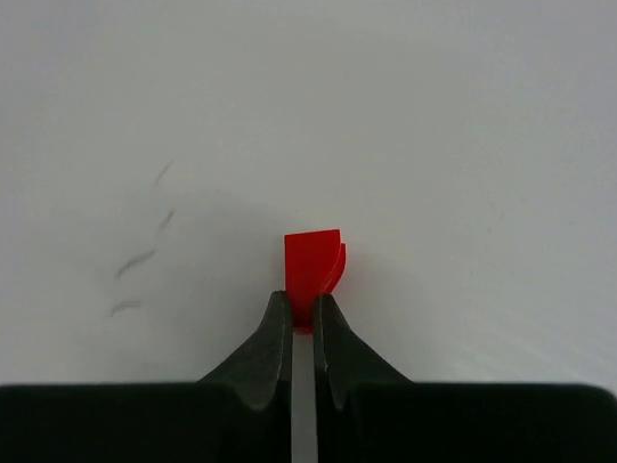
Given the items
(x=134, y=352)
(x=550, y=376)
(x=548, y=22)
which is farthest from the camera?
(x=548, y=22)

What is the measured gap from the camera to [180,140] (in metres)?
0.192

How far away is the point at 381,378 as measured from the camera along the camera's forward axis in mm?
79

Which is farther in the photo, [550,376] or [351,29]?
[351,29]

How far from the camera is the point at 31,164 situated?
198mm

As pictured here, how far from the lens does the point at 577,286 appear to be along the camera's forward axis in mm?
148

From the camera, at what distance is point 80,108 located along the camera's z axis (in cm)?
20.6

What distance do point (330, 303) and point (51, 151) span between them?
149 millimetres

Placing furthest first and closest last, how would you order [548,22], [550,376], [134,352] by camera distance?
[548,22] > [134,352] > [550,376]

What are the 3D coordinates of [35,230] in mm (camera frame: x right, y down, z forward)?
(-113, 0, 185)

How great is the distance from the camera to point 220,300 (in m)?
0.163

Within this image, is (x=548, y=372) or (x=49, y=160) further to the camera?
(x=49, y=160)

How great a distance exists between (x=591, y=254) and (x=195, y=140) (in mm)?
157

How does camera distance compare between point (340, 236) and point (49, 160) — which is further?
point (49, 160)

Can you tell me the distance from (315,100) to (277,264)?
0.237 feet

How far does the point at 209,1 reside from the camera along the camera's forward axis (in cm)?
21.9

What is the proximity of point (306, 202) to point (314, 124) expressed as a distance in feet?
0.115

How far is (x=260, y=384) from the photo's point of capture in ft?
0.252

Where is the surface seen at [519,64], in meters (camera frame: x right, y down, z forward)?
(0.086, -0.068, 0.183)

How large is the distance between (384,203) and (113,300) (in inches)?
4.28

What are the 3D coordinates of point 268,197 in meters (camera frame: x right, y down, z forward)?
(-0.016, -0.013, 0.176)

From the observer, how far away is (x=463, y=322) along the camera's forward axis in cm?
14.9

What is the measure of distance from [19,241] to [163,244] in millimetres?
64
